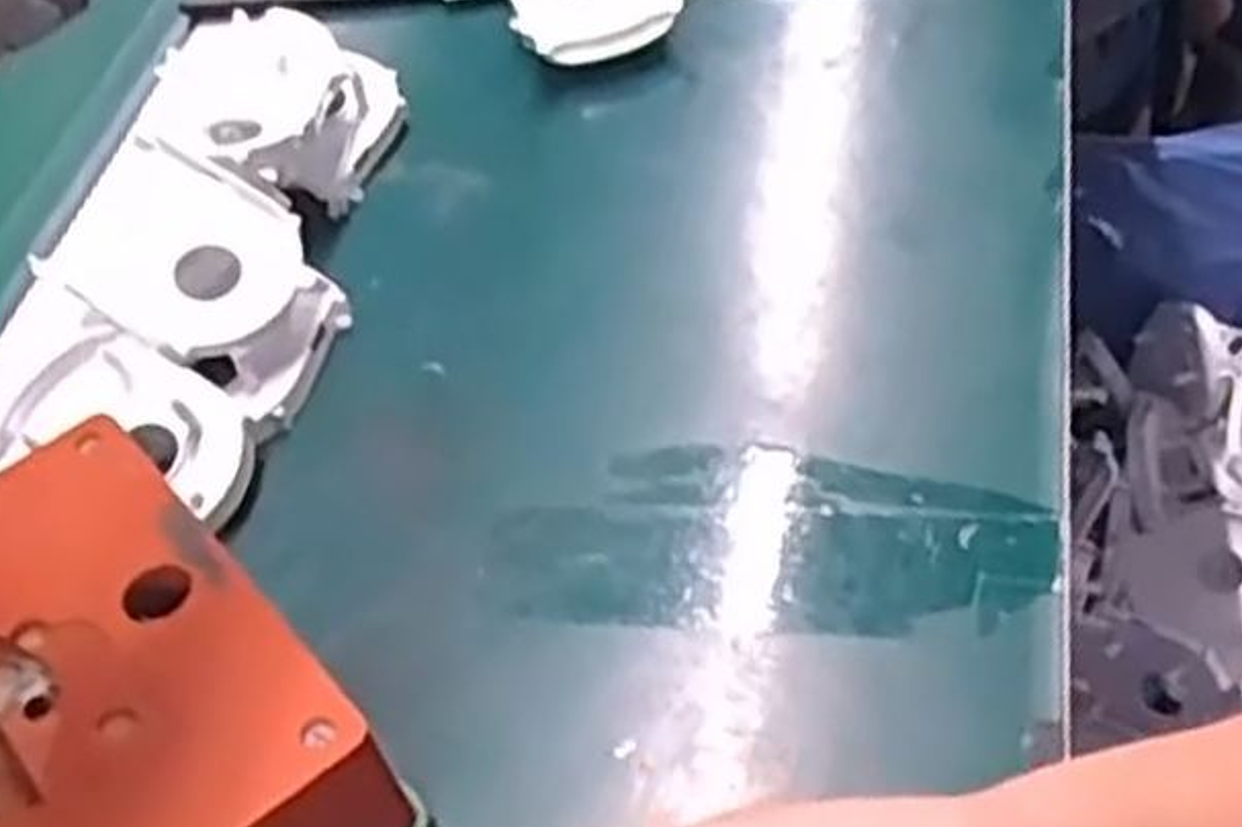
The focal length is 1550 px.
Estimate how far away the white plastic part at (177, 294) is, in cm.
53.8
